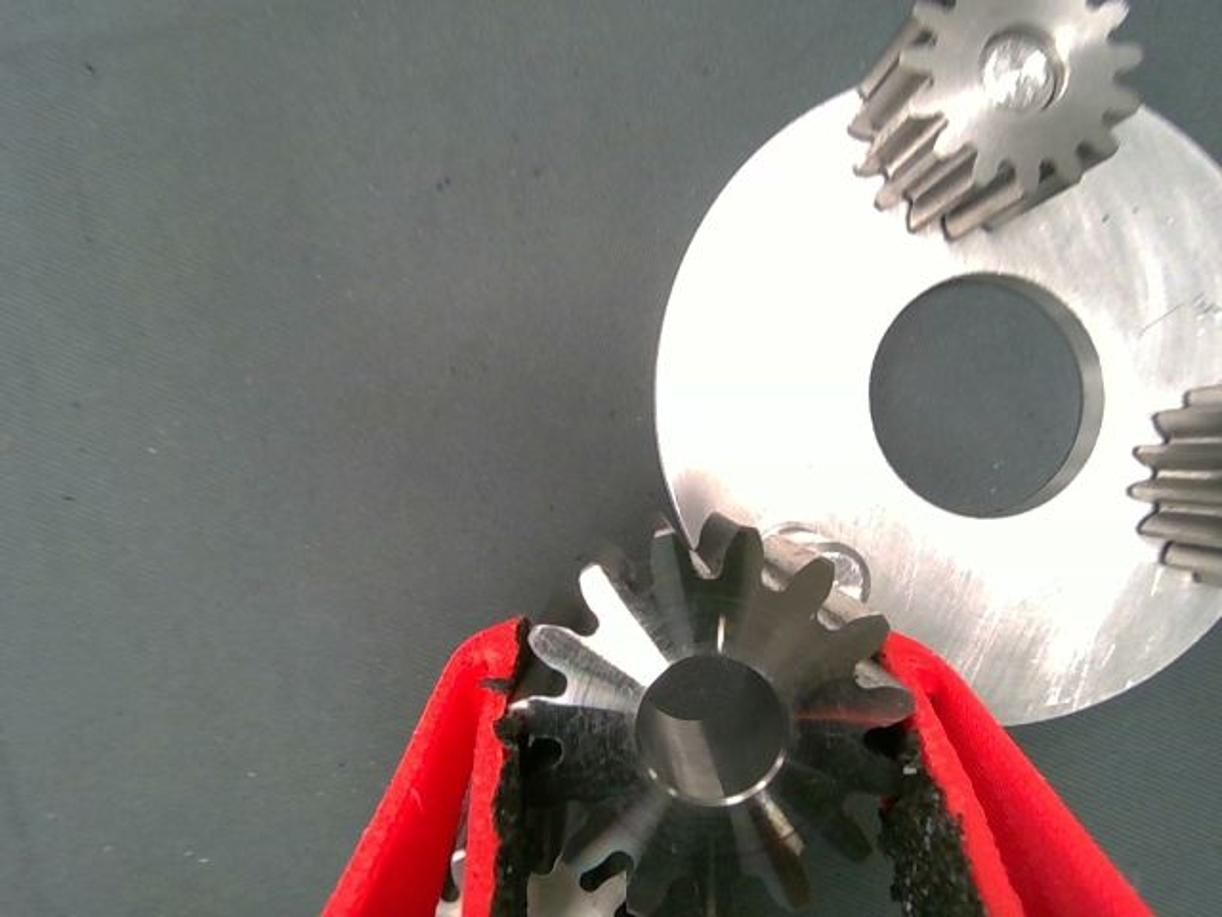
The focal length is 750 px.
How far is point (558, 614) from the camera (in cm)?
8.6
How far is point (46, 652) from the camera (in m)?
0.155
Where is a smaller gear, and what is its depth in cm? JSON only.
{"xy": [711, 738], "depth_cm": 7.4}
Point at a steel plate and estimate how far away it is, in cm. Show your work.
Location: (764, 344)
Edges: (655, 408), (1173, 408)
Size in the image = 1173 - 655 = 518 px
True size ≈ 11.0 cm
Distance = focal length × true size / size in the image = 750 × 11.0 / 518 = 15.9 cm
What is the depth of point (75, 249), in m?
0.154
